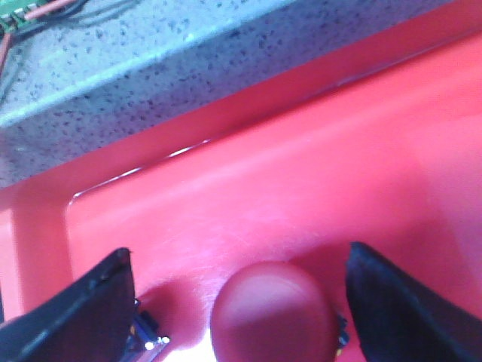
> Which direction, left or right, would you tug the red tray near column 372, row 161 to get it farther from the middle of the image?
right
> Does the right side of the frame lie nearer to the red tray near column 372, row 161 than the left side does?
yes
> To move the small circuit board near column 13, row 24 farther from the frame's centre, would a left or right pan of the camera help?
right
